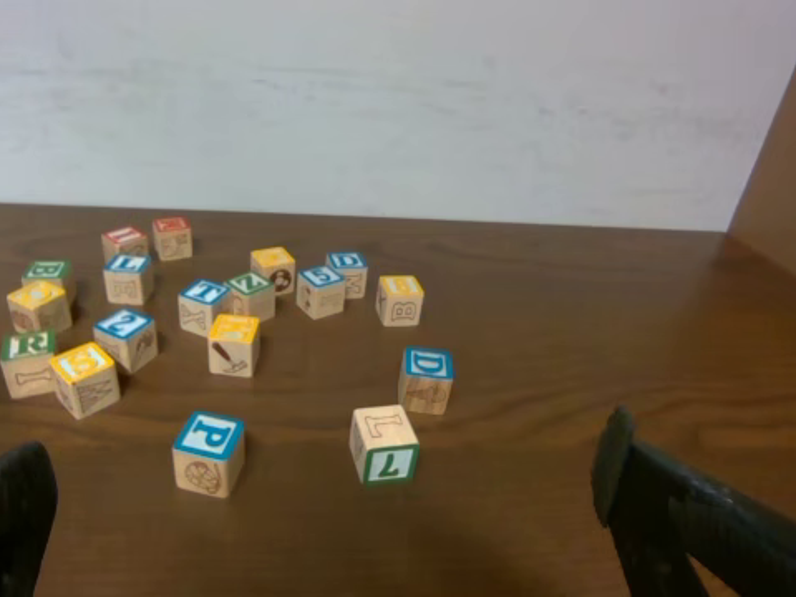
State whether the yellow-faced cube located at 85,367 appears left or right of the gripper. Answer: left
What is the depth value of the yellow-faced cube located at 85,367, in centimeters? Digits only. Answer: 32.1
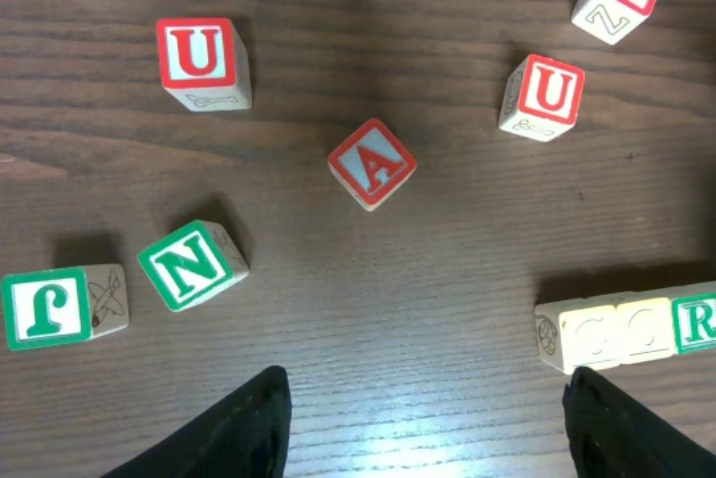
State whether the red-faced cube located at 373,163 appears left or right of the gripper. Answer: left
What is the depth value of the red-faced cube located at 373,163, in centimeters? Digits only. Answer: 19.2
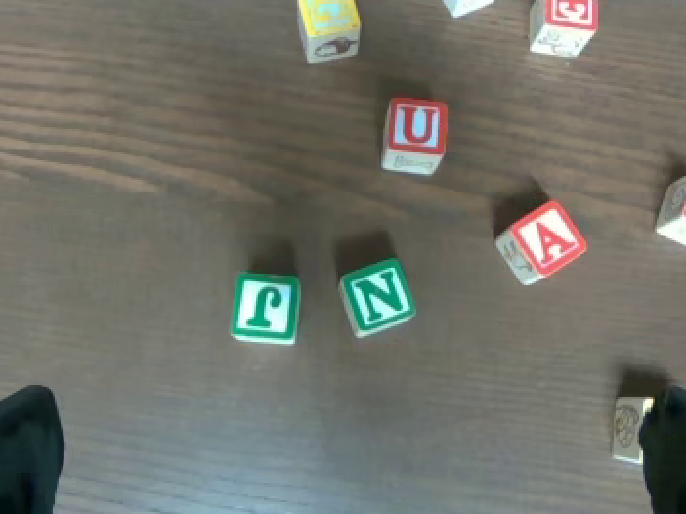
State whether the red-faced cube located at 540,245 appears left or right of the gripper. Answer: right
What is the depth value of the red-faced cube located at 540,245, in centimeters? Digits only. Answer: 31.5
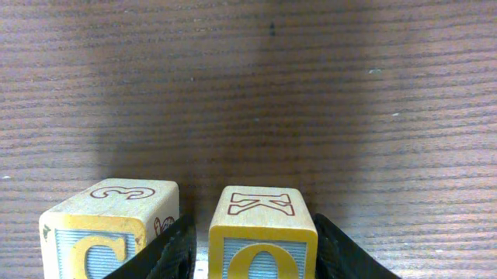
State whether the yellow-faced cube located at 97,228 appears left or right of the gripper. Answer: left
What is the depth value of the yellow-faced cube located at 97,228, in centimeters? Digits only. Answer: 6.9
